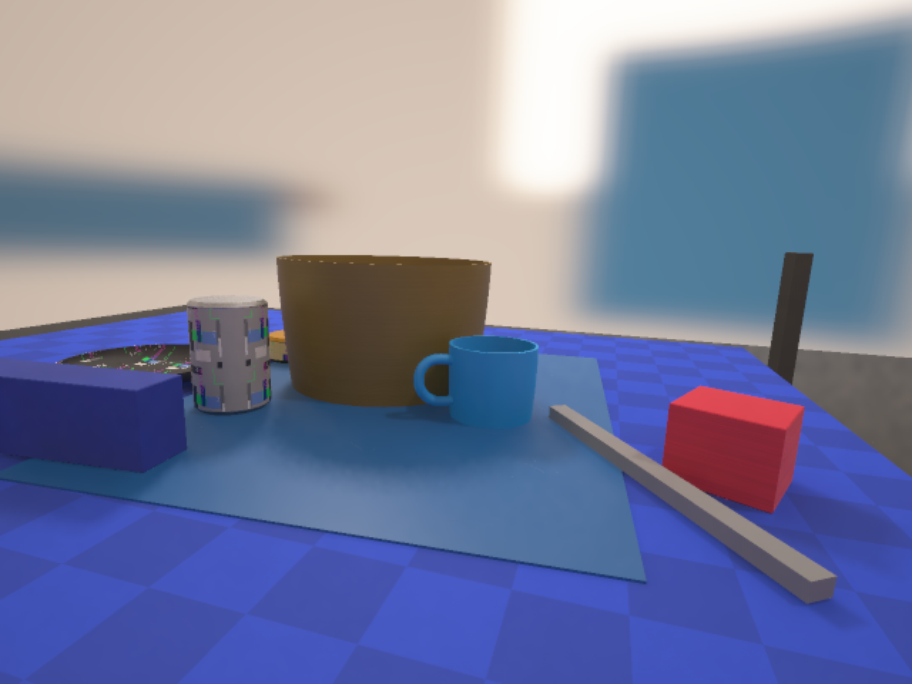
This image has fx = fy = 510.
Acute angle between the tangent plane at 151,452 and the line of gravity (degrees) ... 0
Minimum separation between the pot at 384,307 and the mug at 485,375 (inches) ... 0.4
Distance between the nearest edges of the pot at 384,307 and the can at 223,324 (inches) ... 1.0
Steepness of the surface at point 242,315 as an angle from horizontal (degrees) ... 90
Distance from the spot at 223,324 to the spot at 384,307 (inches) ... 5.9
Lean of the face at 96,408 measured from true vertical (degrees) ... 0
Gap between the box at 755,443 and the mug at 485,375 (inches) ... 5.4
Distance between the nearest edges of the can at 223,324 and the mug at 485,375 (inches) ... 6.0
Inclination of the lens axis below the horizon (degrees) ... 11
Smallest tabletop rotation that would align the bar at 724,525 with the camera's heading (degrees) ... 17
